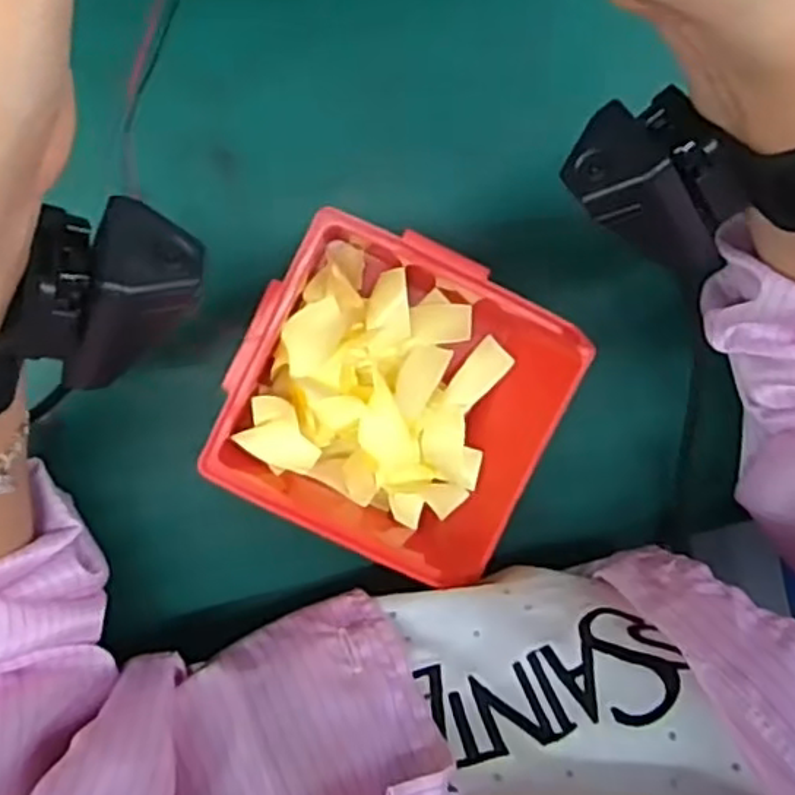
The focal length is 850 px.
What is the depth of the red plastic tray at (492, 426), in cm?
37.7
